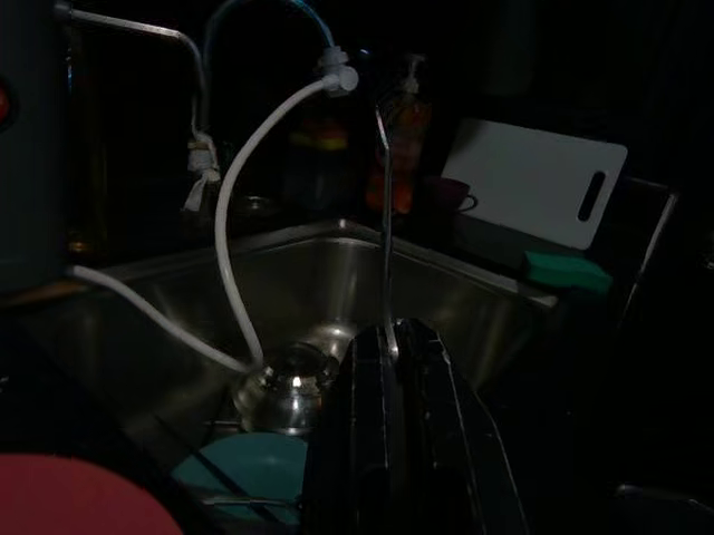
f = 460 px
Q: How far back from the lens is pixel column 7, row 101? Report lengths in m.
A: Roughly 0.336 m
Q: Which sits in front relative to the camera, pixel column 253, row 441 or pixel column 481, row 182?
A: Pixel column 253, row 441
Q: How far does the camera sit from pixel column 530, row 256? Report lengths in m.
A: Roughly 0.653 m
Q: Give an estimate of the distance between pixel column 530, row 256 and pixel column 666, row 223. Report lengths in m.
A: Roughly 0.317 m
Q: Please determine whether pixel column 666, row 223 is closer to the camera than pixel column 480, row 275. (yes/no)
A: No
